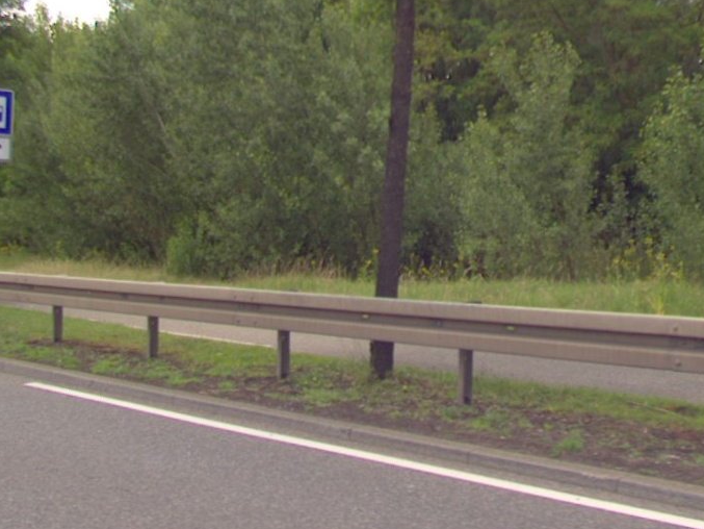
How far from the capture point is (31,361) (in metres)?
10.5

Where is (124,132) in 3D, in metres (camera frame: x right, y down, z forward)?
(-4.90, -2.79, 22.70)

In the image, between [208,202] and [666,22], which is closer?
[208,202]

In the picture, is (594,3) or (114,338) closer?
(114,338)

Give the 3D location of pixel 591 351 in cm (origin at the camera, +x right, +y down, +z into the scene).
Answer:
(142, 50, 611)

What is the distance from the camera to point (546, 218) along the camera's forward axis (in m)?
16.0

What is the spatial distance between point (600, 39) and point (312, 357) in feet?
49.8

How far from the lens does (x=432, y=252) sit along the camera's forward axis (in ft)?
68.3

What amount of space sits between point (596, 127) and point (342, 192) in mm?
7436

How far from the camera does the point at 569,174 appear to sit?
16.3 meters

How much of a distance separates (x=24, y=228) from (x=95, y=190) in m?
6.70

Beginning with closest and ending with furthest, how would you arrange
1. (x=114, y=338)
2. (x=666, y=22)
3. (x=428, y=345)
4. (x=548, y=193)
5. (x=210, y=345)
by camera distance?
(x=428, y=345), (x=210, y=345), (x=114, y=338), (x=548, y=193), (x=666, y=22)

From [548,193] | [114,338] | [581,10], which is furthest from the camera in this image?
[581,10]

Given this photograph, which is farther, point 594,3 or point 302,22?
point 594,3

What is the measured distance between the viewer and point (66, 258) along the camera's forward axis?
27.4 metres

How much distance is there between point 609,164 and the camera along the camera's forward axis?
2440 centimetres

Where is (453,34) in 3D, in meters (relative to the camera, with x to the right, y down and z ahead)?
(3.49, -7.55, 34.60)

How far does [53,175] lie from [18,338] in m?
16.9

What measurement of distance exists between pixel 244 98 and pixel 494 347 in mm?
14007

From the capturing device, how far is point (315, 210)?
18259 millimetres

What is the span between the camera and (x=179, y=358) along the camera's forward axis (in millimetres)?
10552

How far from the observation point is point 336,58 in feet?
66.2

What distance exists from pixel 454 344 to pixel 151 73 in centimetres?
1563
